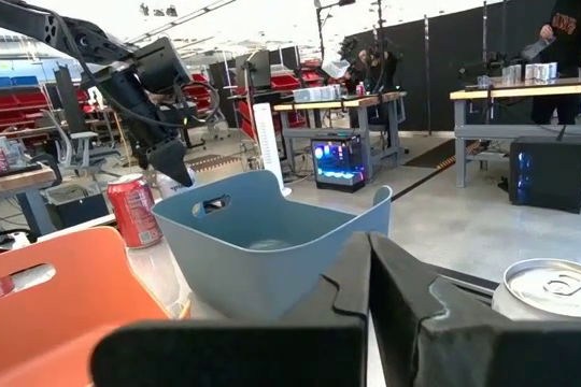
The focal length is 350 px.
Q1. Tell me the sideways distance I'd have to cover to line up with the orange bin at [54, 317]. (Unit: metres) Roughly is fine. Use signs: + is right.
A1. -0.31

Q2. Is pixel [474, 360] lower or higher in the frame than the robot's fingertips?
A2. lower

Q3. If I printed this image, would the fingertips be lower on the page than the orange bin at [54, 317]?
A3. no

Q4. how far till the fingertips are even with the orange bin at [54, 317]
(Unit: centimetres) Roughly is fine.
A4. 20

